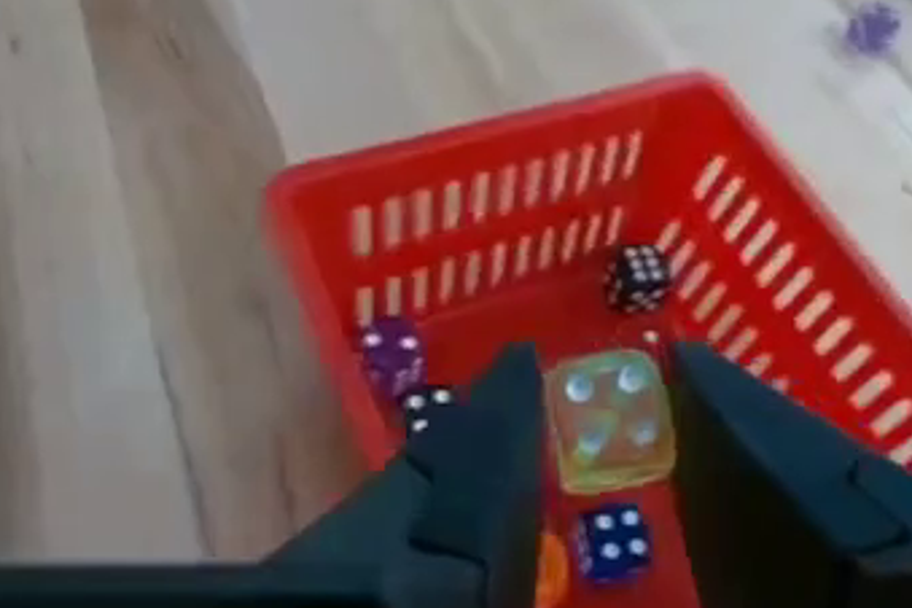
If the image were displayed upside down on a monitor, which of the pink die near (391, 348) or the blue die near (612, 536) would a viewer see further up the screen?
A: the pink die
B: the blue die
B

Scanning the picture right to left like Arabic text, which would you reach first, the pink die near (391, 348) or the blue die near (612, 536)?
A: the blue die
B: the pink die
A

Asked to hand over the right-hand one of the two as seen in the picture, which would you give, the blue die near (612, 536) or the pink die near (391, 348)?
A: the blue die
B: the pink die
A

Using the usual image convention with the origin at the top-left corner, which has a smaller row index: the blue die near (612, 536) or the pink die near (391, 348)?
A: the pink die
B: the blue die
A

